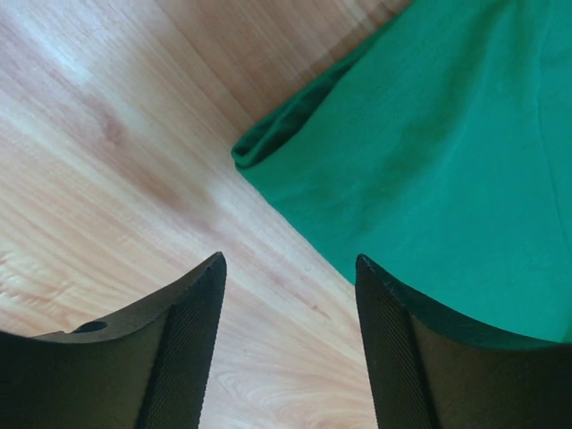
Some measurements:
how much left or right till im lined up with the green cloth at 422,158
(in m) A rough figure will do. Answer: Right by 0.06 m
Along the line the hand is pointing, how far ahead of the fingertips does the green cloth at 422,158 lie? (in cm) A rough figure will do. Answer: 5 cm
